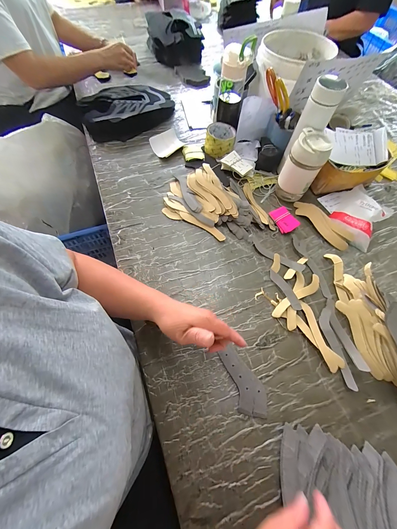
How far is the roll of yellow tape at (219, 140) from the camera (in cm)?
65.0
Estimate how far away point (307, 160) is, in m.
0.505
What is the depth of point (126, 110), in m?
0.712
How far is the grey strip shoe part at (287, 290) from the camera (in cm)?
46.4
